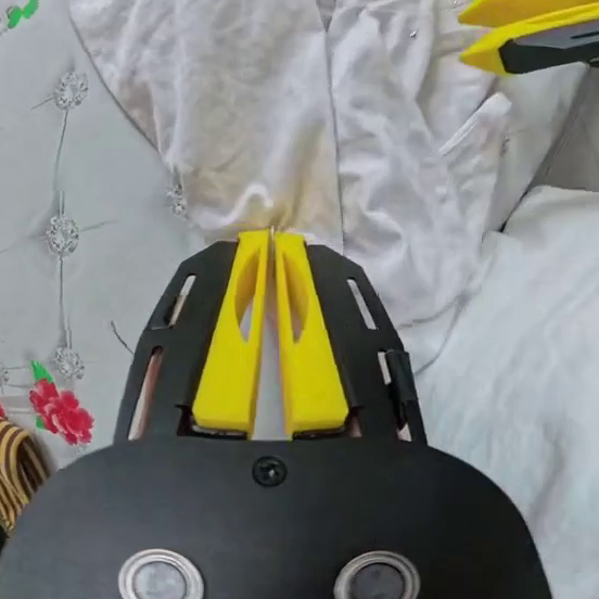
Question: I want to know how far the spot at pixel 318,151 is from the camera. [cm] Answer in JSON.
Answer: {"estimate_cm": 16.2}

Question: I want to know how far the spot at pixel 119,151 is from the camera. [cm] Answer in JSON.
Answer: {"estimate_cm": 15.8}

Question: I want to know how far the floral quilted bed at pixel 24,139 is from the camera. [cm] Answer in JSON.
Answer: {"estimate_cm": 14.4}

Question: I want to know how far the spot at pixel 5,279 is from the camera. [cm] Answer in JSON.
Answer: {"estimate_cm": 17.8}

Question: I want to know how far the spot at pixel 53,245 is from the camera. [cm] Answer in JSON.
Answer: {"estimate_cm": 17.3}

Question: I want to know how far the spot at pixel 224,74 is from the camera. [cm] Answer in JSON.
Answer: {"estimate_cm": 14.7}

